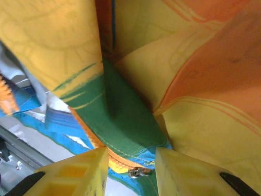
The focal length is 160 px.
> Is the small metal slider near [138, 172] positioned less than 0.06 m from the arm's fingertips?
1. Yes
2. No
1.
